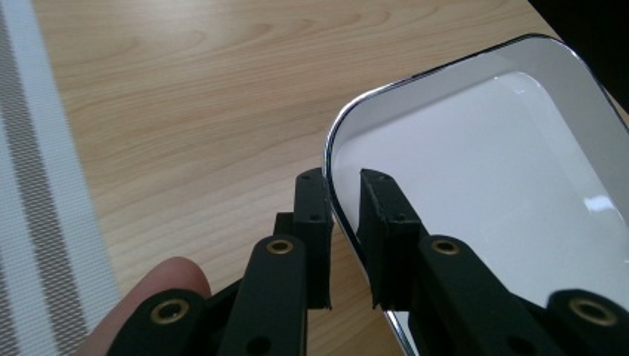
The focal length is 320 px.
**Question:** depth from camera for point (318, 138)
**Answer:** I'd estimate 209 mm.

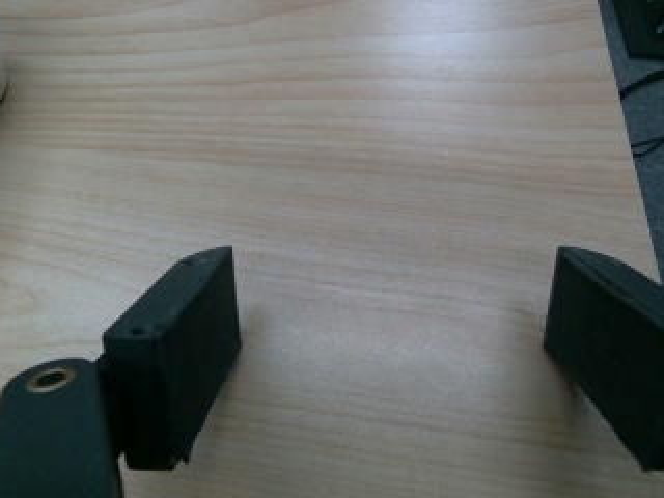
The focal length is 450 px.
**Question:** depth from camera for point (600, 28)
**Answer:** I'd estimate 153 mm.

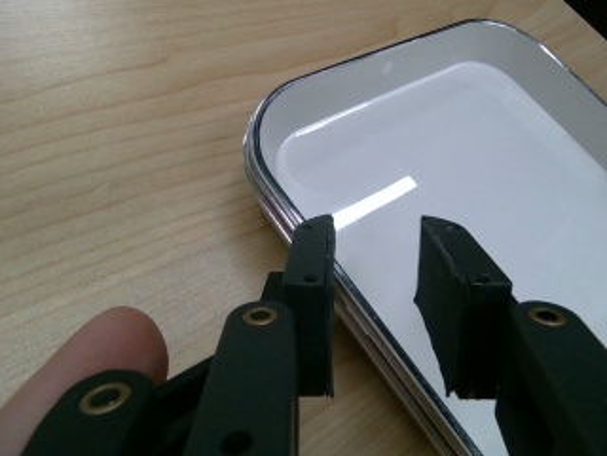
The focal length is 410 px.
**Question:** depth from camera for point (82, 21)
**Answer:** I'd estimate 164 mm.

